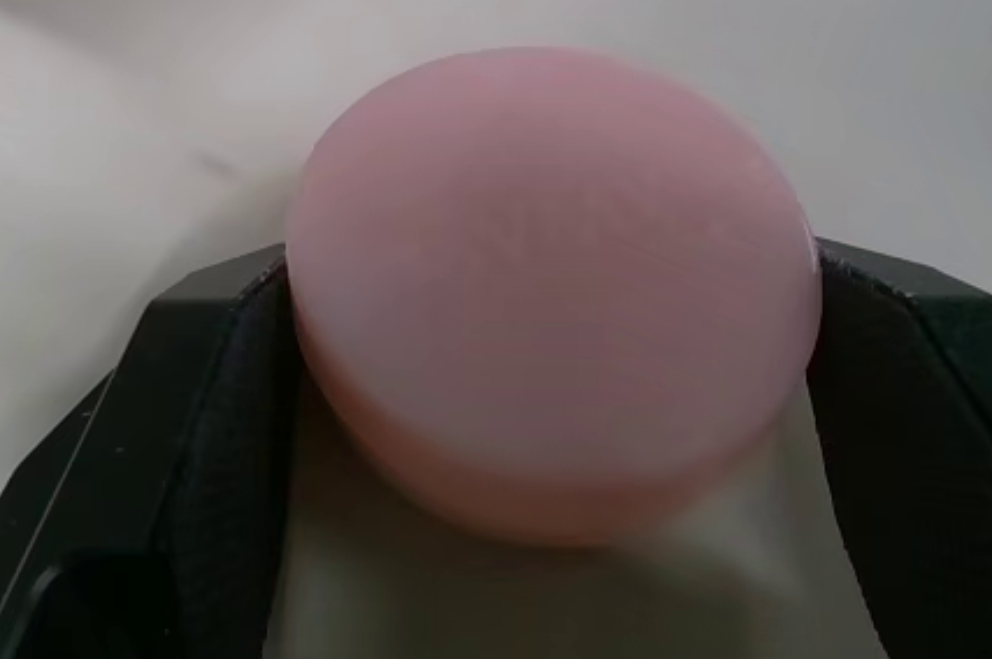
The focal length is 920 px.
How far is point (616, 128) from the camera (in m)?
0.10
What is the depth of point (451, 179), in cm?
9.2
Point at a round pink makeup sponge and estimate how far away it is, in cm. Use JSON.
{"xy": [551, 284], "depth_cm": 8.5}
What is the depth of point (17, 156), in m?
0.11
